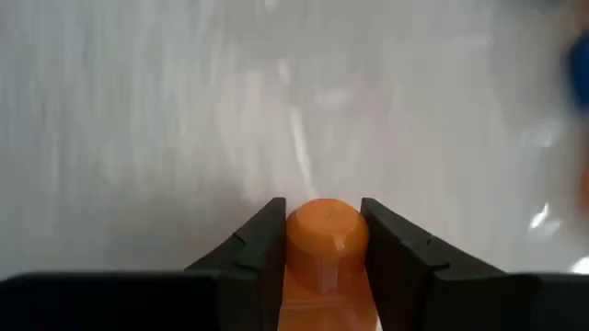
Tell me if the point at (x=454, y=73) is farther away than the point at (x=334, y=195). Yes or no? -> yes
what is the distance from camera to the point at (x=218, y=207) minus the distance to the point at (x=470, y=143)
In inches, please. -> -2
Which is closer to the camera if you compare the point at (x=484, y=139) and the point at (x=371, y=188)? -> point at (x=371, y=188)
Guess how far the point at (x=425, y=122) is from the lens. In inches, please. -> 7
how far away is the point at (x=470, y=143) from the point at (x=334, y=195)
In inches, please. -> 4
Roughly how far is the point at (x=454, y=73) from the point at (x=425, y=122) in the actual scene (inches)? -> 2
